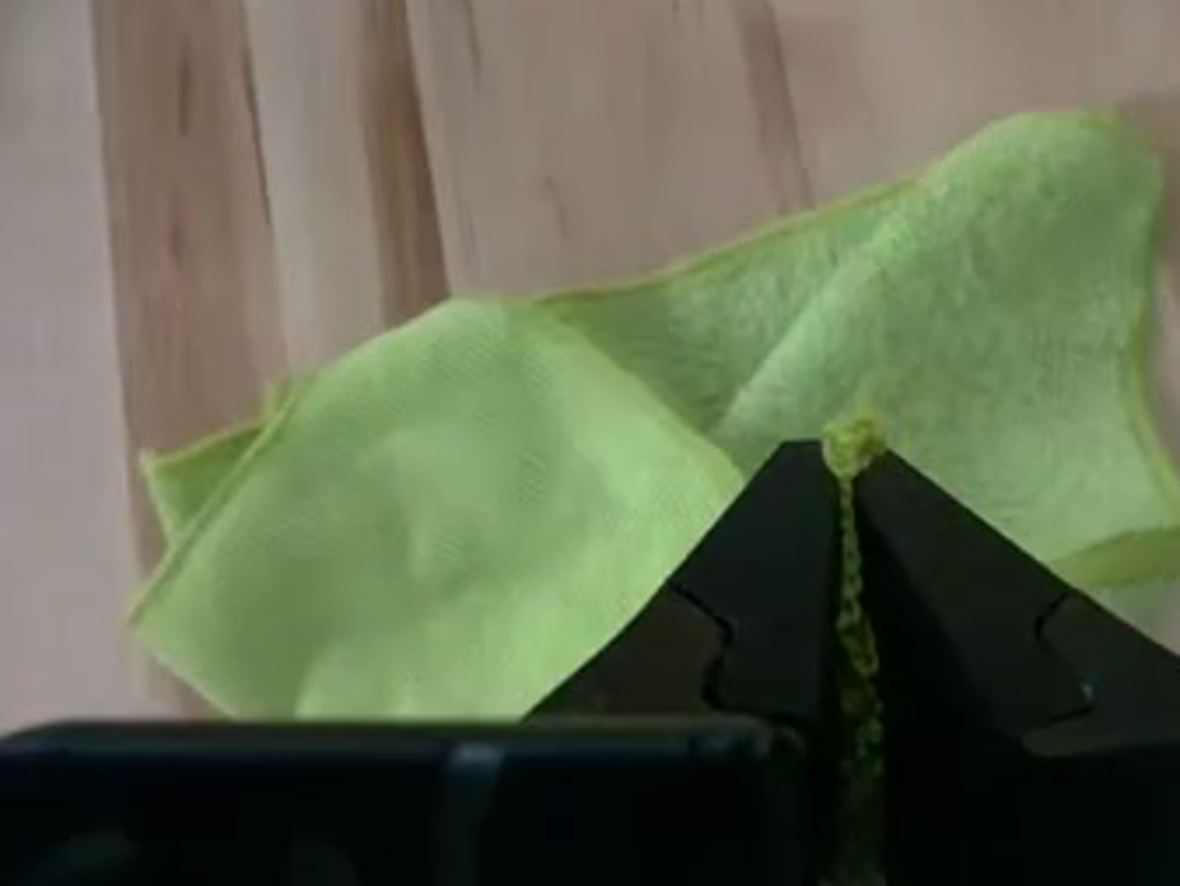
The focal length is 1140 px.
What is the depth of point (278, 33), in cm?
31.5
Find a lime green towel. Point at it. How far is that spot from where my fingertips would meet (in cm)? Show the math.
Where the fingertips would meet: at (855, 502), depth ≈ 11.0 cm
Lime green towel: at (428, 534), depth ≈ 27.1 cm
Ahead = object depth - fingertip depth = 27.1 - 11.0 = 16.1 cm
Right of the fingertips ≈ -8.7 cm
Down from the fingertips ≈ 3.6 cm
Distance = sqrt(ahead^2 + right^2 + down^2) = sqrt(16.1^2 + (-8.7)^2 + 3.6^2) = 18.7 cm
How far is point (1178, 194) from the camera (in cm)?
29.9
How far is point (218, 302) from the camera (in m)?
0.298
